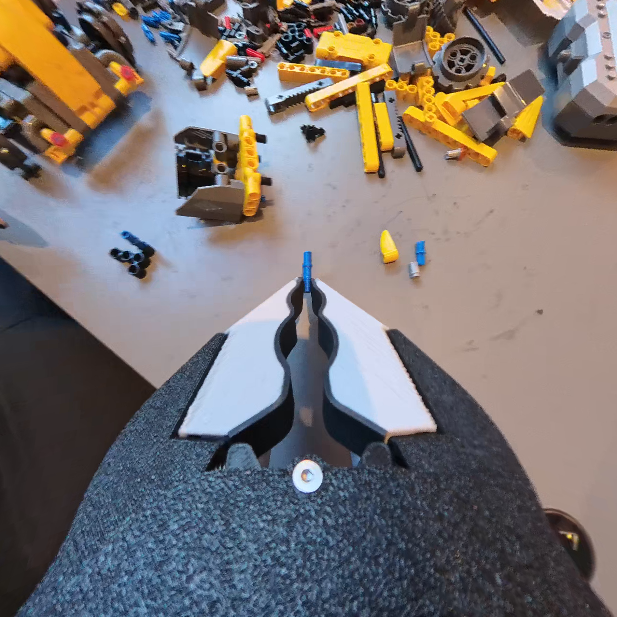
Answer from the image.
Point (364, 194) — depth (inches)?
7.2 in.
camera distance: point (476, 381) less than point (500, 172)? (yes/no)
Yes.
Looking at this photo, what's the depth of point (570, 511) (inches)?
5.2 in.
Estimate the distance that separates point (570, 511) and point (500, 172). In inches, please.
8.1 in.
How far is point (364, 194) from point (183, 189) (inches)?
4.6 in.
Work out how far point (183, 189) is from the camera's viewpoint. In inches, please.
6.4 in.
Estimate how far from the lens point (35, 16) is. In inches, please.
5.9 in.
